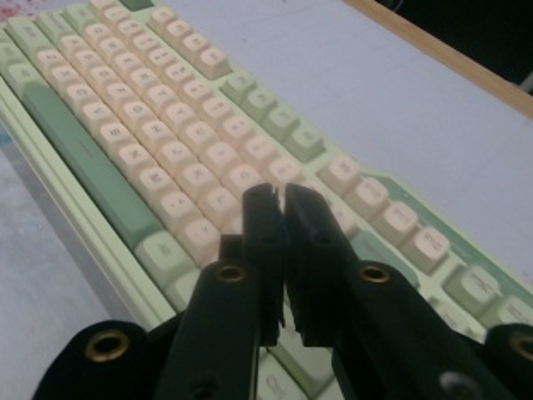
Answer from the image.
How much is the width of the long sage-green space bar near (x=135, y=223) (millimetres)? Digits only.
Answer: 16
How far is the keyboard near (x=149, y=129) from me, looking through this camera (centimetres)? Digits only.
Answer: 20.0
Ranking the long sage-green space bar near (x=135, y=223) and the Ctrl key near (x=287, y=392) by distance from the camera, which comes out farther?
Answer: long sage-green space bar
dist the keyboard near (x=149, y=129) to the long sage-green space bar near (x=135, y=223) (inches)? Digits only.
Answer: 2.3
